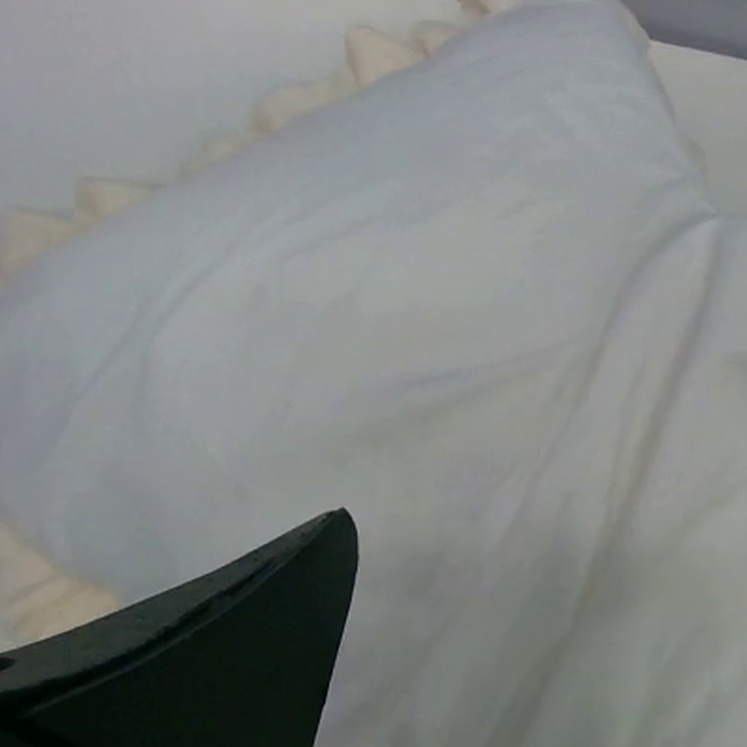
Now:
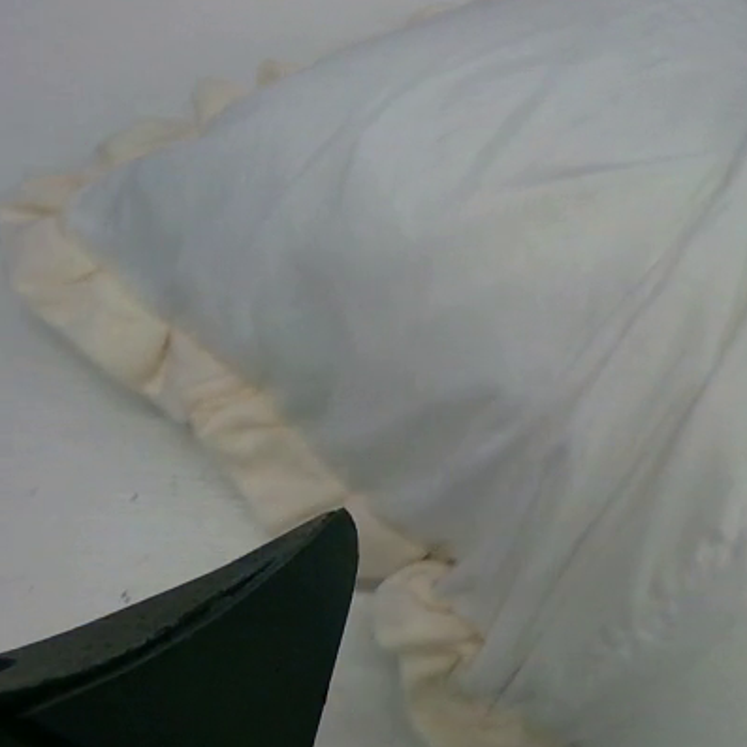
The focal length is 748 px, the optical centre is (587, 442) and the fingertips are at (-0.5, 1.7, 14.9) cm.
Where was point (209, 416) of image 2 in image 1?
[40, 630]
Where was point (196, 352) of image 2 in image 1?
[21, 551]
